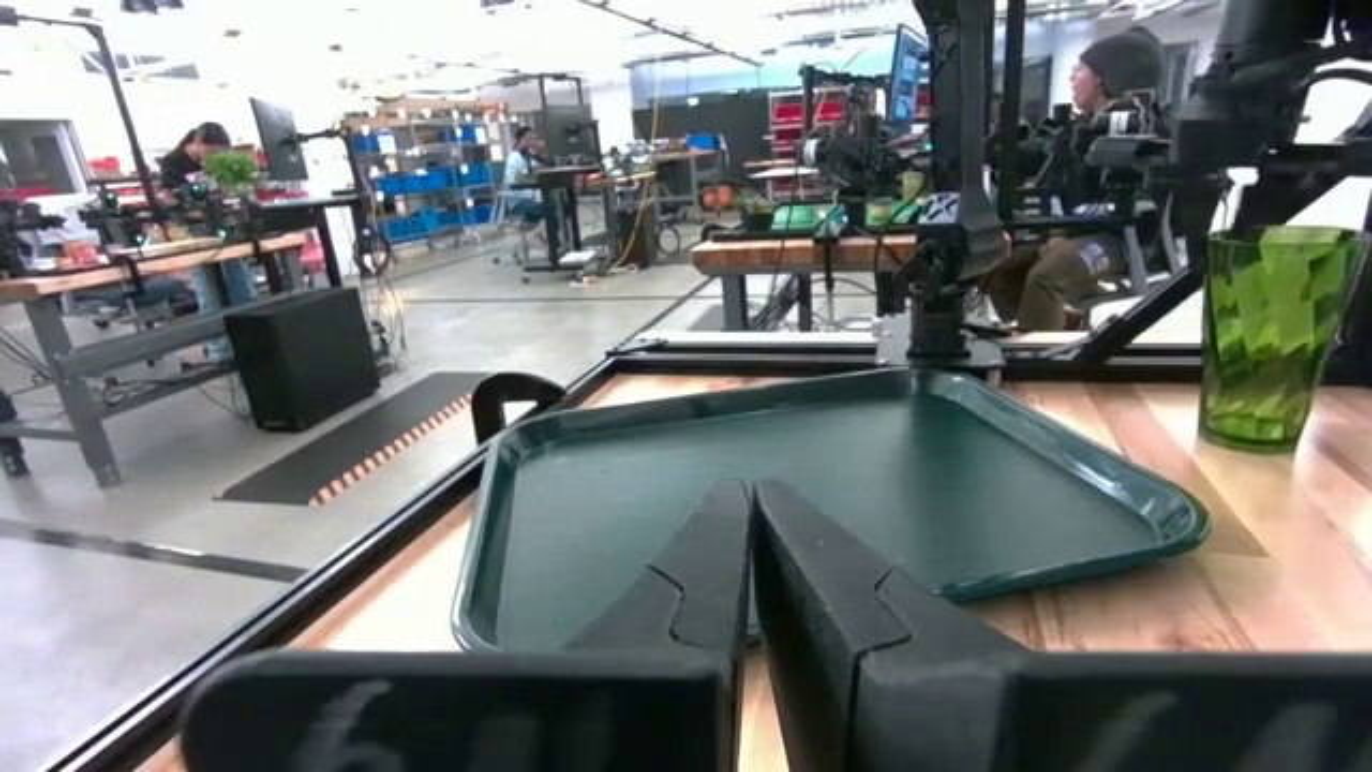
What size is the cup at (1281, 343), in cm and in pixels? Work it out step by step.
Physical span ≈ 16.7 cm
Edge pixels: (1277, 450), (1287, 227)
Apparent span = √((1287 − 1277)² + (450 − 227)²) = 223 px
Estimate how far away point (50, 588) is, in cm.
214.3
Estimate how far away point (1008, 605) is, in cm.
37.5
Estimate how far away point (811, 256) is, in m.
1.777
